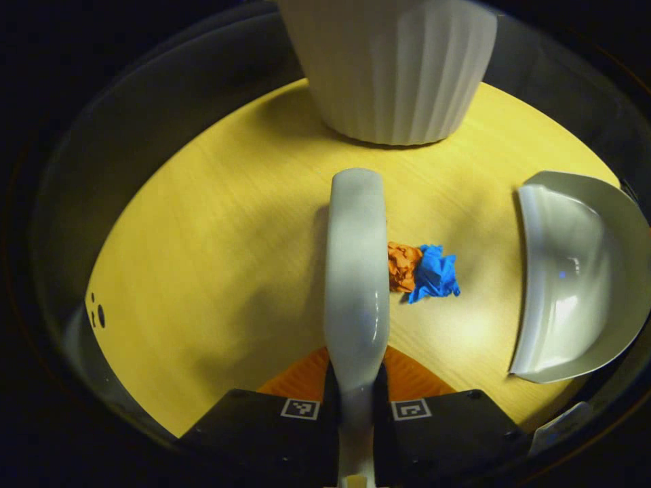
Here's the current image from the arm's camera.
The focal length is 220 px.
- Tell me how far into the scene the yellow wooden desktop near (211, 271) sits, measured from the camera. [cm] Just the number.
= 18.6
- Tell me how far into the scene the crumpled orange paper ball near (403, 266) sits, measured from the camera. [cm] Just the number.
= 14.2
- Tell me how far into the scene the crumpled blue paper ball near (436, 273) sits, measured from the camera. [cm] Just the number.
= 13.2
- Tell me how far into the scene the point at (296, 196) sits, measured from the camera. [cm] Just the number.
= 19.6
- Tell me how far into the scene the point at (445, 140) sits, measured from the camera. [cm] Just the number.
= 19.3
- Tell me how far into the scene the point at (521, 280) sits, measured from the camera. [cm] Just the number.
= 12.9
